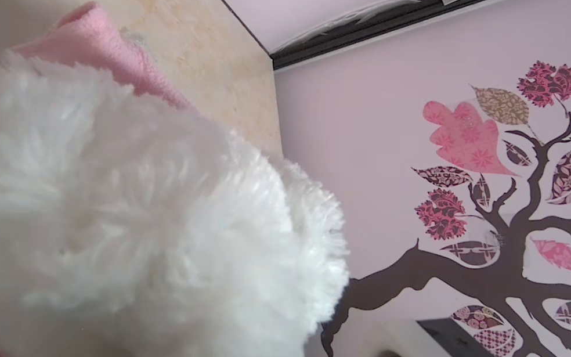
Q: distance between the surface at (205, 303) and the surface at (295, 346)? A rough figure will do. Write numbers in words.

Twenty-two millimetres.

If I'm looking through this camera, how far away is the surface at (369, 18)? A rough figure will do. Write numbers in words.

Nine hundred one millimetres.

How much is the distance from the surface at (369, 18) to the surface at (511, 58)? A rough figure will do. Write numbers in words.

Two hundred eighty-four millimetres.

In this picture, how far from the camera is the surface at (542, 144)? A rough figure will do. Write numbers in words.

Seven hundred fifty-nine millimetres.

